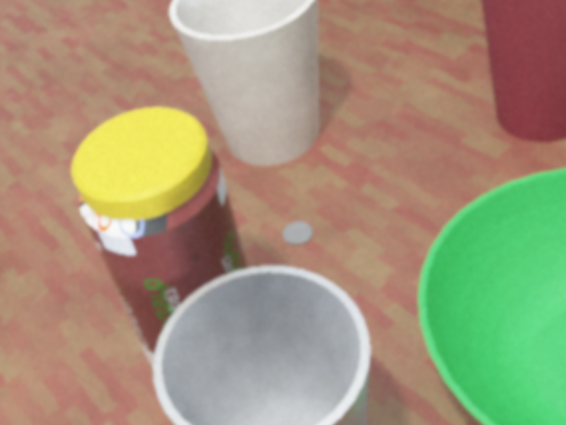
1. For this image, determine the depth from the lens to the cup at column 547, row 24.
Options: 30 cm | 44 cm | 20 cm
44 cm
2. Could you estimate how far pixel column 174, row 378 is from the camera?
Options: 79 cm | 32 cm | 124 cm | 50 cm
32 cm
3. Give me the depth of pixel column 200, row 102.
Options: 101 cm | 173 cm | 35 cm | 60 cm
60 cm
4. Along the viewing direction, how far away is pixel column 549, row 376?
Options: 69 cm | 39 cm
39 cm
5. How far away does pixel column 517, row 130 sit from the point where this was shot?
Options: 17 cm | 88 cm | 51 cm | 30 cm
51 cm
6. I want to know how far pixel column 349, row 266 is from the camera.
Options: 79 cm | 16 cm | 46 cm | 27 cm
46 cm
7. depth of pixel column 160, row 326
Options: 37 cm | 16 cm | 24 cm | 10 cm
37 cm
